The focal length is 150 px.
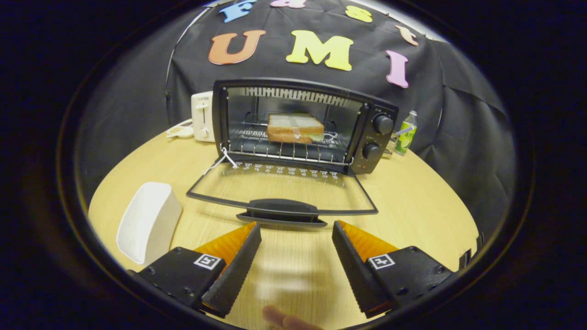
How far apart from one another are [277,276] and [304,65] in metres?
0.863

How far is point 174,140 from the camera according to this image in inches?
14.09

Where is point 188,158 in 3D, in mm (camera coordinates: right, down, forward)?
(-268, -24, 287)

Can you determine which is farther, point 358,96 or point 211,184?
point 211,184

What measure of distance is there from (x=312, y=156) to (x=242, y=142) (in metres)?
0.149

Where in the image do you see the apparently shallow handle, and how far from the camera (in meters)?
(281, 211), 0.156 meters

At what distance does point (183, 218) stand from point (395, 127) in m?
1.020

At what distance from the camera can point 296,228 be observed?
191 millimetres

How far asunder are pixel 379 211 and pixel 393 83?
2.772 ft

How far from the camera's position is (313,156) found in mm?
287

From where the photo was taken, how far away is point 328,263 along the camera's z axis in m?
0.143

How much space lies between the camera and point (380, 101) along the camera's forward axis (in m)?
0.205

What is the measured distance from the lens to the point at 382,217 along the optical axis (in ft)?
0.706

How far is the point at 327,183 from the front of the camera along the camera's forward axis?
28.5 centimetres

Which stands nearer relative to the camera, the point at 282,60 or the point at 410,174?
the point at 410,174

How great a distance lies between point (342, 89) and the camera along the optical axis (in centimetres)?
19.7

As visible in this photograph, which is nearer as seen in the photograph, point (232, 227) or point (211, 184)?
point (232, 227)

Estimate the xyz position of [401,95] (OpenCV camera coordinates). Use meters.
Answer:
(0.621, -0.497, 0.604)
